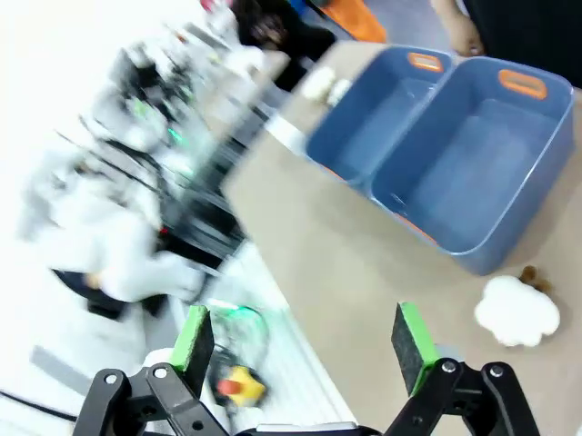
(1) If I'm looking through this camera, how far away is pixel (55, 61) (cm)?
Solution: 303.7 cm
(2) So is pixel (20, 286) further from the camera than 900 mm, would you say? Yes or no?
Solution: Yes
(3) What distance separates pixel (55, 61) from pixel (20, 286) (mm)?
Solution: 3003 mm
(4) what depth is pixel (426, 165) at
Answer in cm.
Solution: 47.5 cm
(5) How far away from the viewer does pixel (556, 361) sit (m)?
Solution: 0.248 m
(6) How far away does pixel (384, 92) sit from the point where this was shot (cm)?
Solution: 60.7 cm
